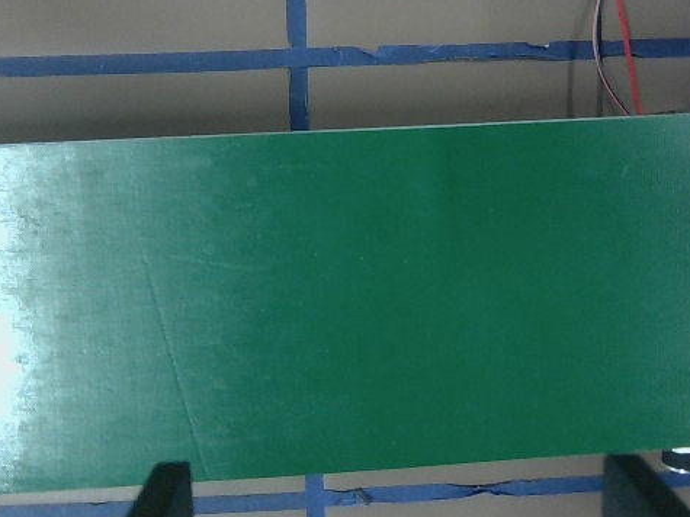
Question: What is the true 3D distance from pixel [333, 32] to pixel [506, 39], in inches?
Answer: 3.5 inches

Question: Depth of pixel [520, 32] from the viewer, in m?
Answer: 0.347 metres

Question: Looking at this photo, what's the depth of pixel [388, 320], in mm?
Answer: 296 millimetres

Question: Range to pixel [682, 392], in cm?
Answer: 30.4 centimetres

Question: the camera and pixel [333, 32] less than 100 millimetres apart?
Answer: no

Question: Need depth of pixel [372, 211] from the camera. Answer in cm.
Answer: 28.9 centimetres

